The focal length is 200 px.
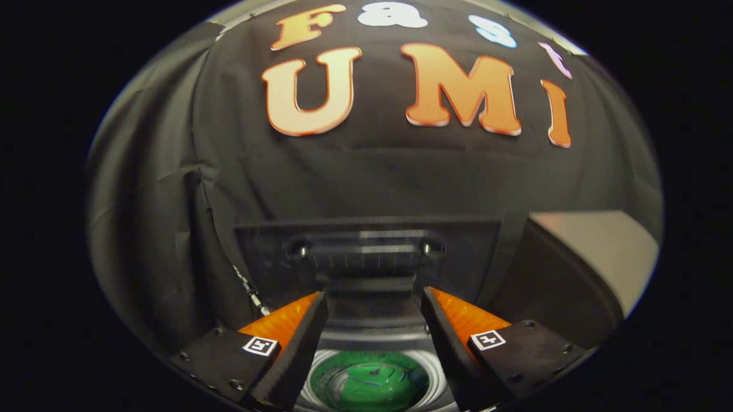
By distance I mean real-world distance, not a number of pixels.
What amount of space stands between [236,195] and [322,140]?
1.284ft

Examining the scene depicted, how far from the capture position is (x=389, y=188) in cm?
55.4

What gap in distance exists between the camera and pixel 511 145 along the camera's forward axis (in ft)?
1.490

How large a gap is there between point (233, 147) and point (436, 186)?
2.251 feet

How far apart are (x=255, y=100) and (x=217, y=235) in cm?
56.0

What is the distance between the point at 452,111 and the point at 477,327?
551 millimetres

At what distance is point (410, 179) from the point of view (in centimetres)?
53.6

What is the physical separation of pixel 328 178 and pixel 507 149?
1.821 ft

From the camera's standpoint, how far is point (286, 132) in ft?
1.734

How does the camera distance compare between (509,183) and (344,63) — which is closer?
(344,63)

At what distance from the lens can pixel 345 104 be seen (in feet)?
1.563

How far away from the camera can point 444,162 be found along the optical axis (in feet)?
1.658

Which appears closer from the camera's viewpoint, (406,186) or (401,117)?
(401,117)

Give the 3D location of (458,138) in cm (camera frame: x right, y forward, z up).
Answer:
(25.1, 47.4, 21.4)

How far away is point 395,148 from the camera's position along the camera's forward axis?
19.98 inches

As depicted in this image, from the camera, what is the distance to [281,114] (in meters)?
0.505

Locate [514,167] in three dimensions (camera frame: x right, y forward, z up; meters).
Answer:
(0.462, 0.478, 0.144)

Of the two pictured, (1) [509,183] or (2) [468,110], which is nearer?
(2) [468,110]

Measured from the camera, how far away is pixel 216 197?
1.774 feet

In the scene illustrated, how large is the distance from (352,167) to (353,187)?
0.065 m

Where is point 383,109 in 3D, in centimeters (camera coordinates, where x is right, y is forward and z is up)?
(4.3, 47.0, 29.8)
